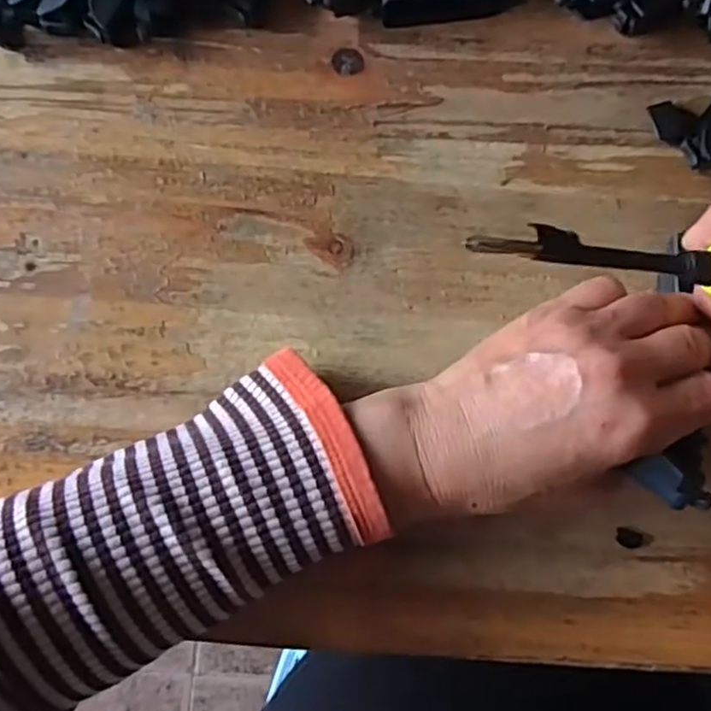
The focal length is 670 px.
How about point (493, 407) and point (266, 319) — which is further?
point (266, 319)

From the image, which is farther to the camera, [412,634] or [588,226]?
[588,226]

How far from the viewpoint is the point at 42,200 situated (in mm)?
317

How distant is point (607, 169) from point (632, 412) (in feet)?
0.491

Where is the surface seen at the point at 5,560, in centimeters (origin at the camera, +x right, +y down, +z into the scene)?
(-11.3, 6.6, 22.3)

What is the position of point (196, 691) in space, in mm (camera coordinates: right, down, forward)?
(-223, 473, 970)

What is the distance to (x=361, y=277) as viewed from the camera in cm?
30.9

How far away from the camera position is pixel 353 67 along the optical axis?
1.080ft

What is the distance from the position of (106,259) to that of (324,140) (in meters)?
0.116

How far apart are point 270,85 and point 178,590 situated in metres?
0.232

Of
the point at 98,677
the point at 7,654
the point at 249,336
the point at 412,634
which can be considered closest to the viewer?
the point at 7,654

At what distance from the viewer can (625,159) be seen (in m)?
0.319

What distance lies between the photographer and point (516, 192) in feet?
1.038

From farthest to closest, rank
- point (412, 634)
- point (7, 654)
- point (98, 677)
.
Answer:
1. point (412, 634)
2. point (98, 677)
3. point (7, 654)

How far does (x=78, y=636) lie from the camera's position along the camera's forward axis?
0.227m

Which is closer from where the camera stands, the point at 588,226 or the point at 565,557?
the point at 565,557

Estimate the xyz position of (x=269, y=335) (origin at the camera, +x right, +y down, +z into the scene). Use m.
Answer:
(-0.038, -0.010, 0.304)

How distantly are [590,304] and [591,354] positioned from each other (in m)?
0.030

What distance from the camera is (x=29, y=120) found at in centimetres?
32.5

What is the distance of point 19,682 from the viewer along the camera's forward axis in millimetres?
223

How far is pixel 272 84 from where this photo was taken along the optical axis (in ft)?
1.069

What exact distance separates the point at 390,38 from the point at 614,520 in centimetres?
25.1

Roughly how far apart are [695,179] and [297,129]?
0.192m
